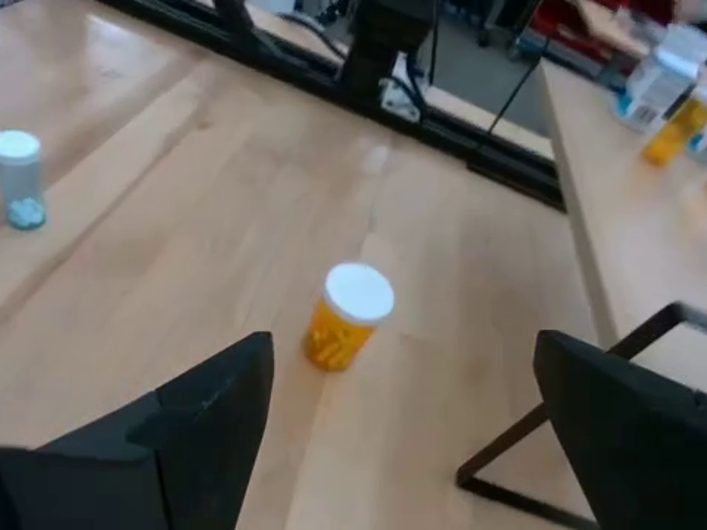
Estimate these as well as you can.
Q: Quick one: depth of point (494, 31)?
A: 158.0 in
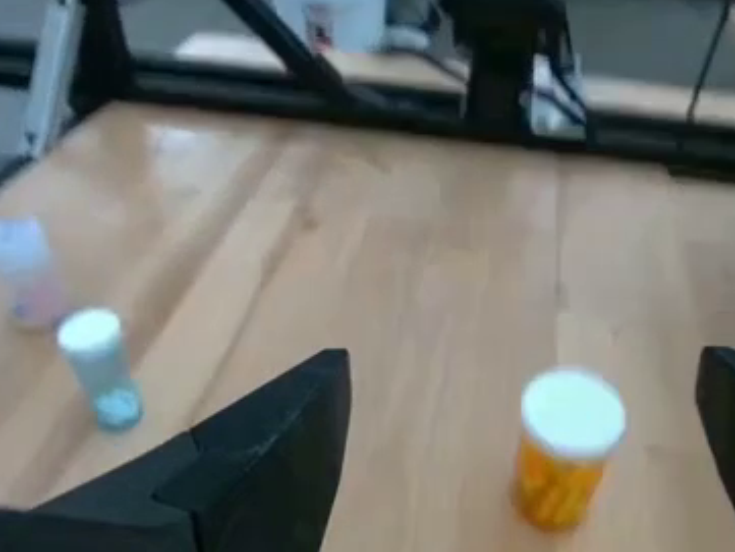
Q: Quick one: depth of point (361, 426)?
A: 13.8 in
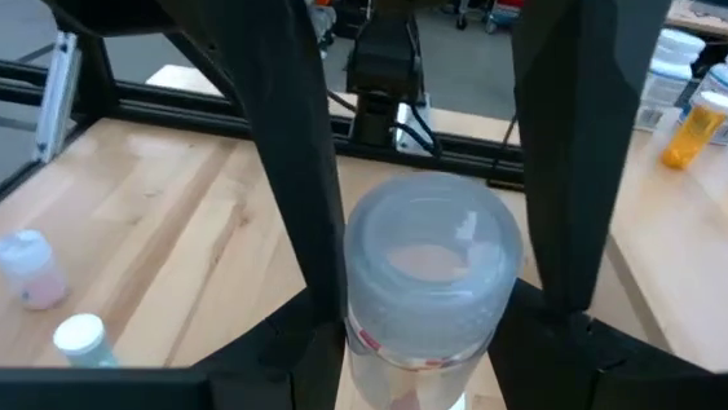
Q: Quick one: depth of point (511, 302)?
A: 3.3 in
